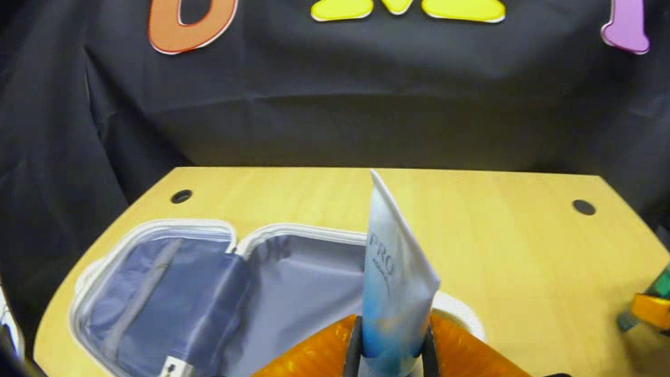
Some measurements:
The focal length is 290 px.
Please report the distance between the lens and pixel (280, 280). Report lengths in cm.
33.6 centimetres
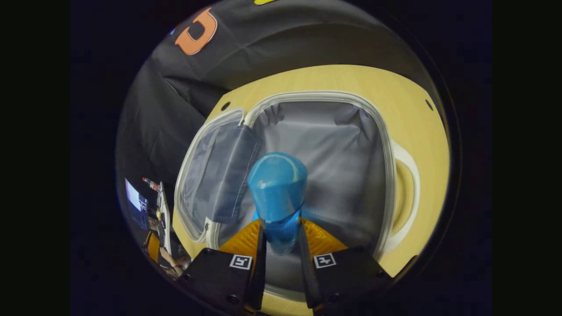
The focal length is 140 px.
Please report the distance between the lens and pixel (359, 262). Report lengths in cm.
6.1 centimetres
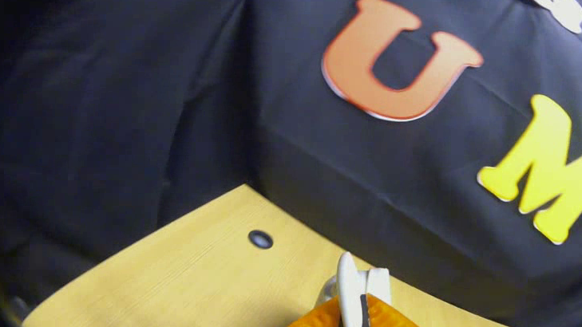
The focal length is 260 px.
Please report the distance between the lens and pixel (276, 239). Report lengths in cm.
48.4 centimetres
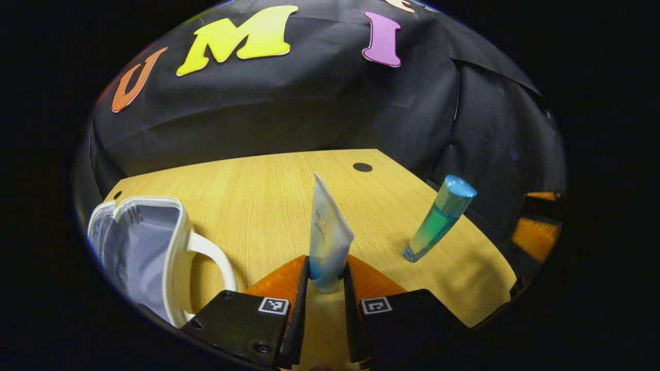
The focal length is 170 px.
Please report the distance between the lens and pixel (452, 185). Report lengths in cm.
11.8 centimetres
